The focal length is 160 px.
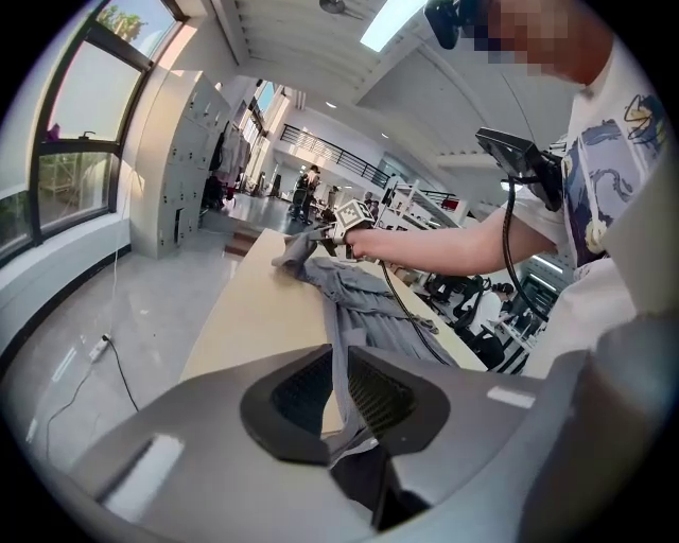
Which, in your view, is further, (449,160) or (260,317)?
(449,160)

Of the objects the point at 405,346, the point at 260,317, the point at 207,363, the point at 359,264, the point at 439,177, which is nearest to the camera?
the point at 207,363

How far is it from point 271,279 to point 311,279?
145 millimetres

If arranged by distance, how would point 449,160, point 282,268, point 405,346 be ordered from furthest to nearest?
point 449,160
point 282,268
point 405,346

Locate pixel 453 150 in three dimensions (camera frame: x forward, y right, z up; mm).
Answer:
(2024, 2011, 2080)

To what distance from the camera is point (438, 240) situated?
0.932 ft

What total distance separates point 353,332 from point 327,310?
108mm

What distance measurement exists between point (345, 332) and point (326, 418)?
210 millimetres

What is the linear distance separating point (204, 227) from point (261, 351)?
9.675 ft

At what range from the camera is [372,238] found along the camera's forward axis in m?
0.384

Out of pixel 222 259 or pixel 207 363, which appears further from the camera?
pixel 222 259

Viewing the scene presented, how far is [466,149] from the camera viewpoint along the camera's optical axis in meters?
1.789

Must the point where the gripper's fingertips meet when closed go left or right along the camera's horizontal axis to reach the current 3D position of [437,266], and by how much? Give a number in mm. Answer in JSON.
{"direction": "right", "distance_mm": 193}

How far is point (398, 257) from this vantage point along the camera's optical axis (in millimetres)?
345

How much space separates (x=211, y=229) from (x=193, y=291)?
1.644 m

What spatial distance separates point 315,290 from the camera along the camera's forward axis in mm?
542

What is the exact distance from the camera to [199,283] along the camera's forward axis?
122.9cm

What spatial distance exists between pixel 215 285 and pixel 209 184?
208.2 cm

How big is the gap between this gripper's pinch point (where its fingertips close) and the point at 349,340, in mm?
284

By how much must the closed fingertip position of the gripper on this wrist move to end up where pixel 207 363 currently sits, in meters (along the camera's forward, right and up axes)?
(0.084, -0.218, -0.098)

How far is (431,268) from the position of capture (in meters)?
0.303

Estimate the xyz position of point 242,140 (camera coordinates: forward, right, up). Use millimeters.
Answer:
(2196, -1741, 2371)

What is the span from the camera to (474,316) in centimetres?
151.8

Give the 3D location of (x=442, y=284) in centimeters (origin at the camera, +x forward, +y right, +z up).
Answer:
(271.1, 199.6, -28.8)

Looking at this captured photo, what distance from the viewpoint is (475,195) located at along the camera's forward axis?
297.2cm

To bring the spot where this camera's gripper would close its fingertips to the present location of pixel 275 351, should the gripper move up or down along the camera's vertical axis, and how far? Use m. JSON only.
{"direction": "down", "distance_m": 0.105}
